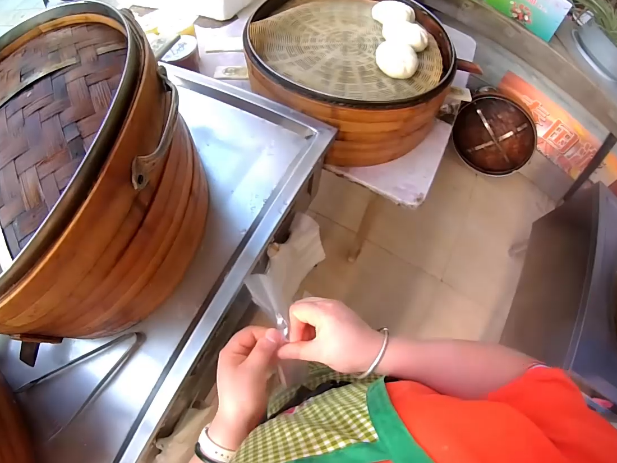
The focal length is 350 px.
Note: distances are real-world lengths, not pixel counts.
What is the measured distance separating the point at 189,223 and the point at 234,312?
0.775ft

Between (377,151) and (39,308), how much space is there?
61.0cm

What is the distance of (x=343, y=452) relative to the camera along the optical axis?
0.669 ft

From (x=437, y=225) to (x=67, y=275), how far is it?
143.6 cm

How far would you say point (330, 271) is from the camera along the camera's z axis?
1361 mm

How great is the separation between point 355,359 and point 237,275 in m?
0.212

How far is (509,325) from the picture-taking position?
1048 mm

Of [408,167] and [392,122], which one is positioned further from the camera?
[408,167]

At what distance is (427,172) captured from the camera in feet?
2.264

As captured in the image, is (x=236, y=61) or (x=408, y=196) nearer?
(x=408, y=196)

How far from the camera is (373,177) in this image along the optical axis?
682mm

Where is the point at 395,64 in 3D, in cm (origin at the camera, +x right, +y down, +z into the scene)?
(16.3, -30.8, 56.7)

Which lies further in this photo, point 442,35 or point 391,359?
point 442,35

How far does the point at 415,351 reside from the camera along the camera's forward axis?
1.072 ft

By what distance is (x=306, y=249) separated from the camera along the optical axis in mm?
712

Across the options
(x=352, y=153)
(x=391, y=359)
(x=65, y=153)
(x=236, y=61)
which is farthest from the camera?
(x=236, y=61)

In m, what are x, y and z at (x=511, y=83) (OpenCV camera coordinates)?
(0.902, -0.674, 1.231)

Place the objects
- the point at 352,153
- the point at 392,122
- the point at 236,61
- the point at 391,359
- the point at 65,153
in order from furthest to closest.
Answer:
1. the point at 236,61
2. the point at 352,153
3. the point at 392,122
4. the point at 391,359
5. the point at 65,153

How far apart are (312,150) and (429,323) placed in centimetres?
106.4

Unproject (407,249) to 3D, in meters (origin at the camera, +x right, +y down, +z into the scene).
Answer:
(0.421, 0.070, 1.417)

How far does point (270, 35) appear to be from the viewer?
0.601m

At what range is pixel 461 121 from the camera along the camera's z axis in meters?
1.425

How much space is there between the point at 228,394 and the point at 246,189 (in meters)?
0.320
